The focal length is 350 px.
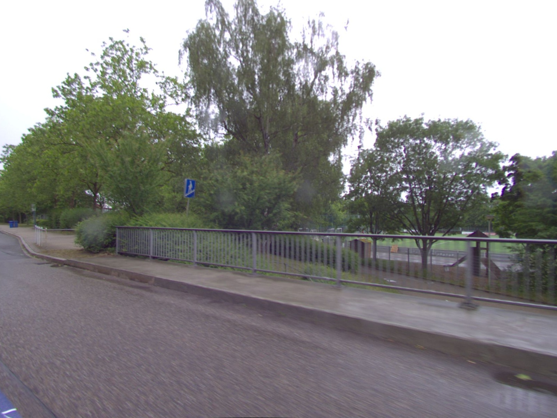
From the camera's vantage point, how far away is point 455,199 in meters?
30.5

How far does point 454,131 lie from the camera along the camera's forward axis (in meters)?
26.4

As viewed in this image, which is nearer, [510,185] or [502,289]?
[502,289]

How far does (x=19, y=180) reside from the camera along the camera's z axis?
3969 cm

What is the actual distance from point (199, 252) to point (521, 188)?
28063 millimetres

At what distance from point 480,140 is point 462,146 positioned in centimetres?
332

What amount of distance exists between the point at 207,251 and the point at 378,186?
84.0 feet

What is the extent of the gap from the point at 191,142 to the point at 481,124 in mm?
24762

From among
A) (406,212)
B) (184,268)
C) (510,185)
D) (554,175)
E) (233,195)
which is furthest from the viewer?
(406,212)

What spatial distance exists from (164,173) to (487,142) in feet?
88.2

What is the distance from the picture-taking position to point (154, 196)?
39.7 feet

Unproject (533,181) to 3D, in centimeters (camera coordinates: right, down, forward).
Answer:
(1840, -195, 2649)

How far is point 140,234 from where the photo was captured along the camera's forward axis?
35.3 feet

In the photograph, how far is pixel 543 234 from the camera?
75.4ft

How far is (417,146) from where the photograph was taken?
26515mm

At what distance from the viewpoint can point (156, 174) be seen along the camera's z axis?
12.0 metres

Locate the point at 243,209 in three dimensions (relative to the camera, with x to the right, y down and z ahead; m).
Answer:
(-1.31, 0.02, 12.56)

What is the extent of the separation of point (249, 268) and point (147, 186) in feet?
15.5

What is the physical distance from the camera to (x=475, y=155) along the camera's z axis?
26.8 meters

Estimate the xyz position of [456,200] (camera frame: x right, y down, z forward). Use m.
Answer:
(13.75, -0.62, 27.93)

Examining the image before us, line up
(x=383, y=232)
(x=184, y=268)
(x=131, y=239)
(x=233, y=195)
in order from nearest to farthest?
(x=184, y=268) → (x=131, y=239) → (x=233, y=195) → (x=383, y=232)

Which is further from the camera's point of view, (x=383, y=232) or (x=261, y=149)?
(x=383, y=232)

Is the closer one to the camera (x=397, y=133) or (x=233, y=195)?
(x=233, y=195)
